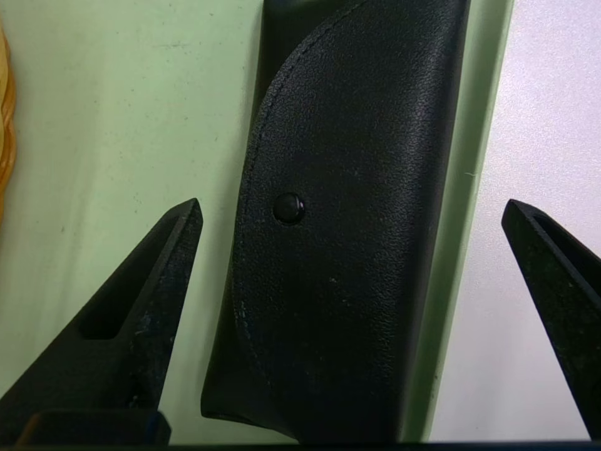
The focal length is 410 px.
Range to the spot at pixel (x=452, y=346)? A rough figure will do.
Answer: Roughly 16 cm.
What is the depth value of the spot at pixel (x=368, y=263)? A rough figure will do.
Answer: The depth is 12 cm.
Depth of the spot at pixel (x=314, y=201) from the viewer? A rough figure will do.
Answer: Roughly 12 cm from the viewpoint.
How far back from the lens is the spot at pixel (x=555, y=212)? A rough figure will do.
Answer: I'd estimate 16 cm.
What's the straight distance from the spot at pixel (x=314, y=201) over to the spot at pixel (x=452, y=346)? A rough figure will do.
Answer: Somewhere around 9 cm.
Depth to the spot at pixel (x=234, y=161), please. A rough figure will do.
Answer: 16 cm or so.
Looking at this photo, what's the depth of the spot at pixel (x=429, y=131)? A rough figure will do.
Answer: The camera is 12 cm from the spot at pixel (x=429, y=131).
